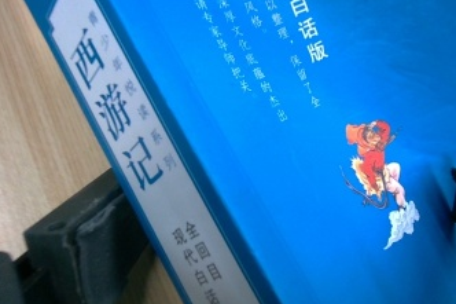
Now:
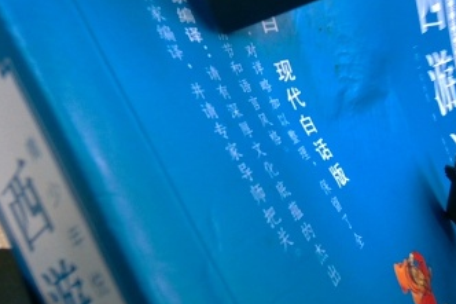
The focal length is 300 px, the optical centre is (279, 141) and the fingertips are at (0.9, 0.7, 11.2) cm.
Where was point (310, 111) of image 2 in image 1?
[321, 39]
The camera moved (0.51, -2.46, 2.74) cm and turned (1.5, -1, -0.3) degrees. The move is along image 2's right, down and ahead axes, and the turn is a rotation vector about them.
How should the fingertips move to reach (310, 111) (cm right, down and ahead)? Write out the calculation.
Same point in image 1: (321, 39)
Lens distortion: small
With the camera's turn undone = (321, 39) rotated by (-1.5, 1, 0.3) degrees = (326, 48)
Parallax in y = 48 - 111 = -63 px
Pixels from centre = 48 - 141 = -93 px
Depth = (focal length × move down - pixels from centre × move ahead) / parallax = (300 × (-2.46) - (-93) × 2.74) / (-63) = (-738 - (-254.82)) / (-63) = -483.18 / (-63) = 7.7 cm
Right of the camera = (x - centre x) × depth / focal length = (310 - 279) × 7.7 / 300 = 0.8 cm
Down from the camera = (y - centre y) × depth / focal length = (111 - 141) × 7.7 / 300 = -0.8 cm
From the fingertips = (right, down, depth) - fingertips = (0.8, -0.8, 7.7) - (0.9, 0.7, 11.2) = (-0.1, -1.5, -3.5) cm
Would the fingertips close on that exact spot? no
